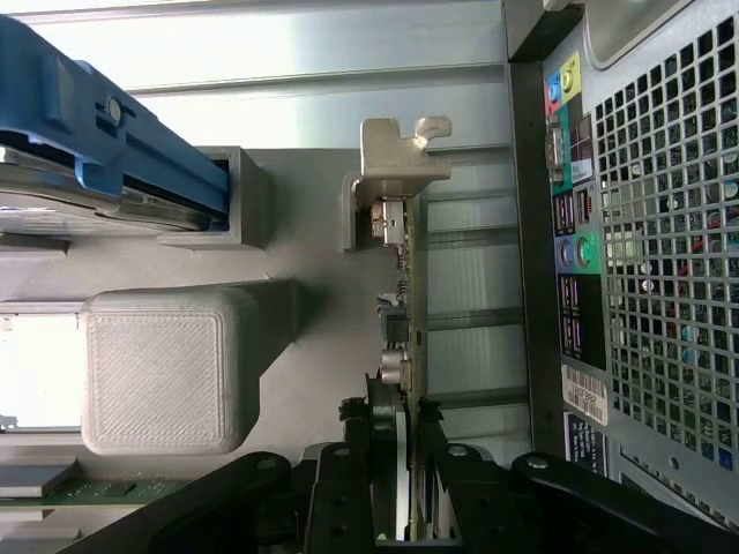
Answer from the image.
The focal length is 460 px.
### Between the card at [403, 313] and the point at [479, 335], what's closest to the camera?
The card at [403, 313], I think.

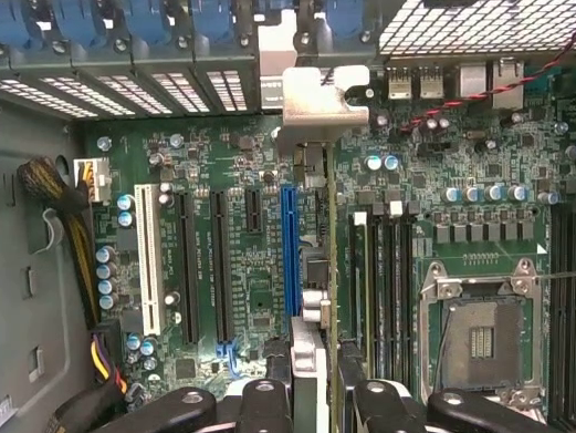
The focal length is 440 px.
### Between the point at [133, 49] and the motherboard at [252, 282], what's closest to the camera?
The point at [133, 49], I think.

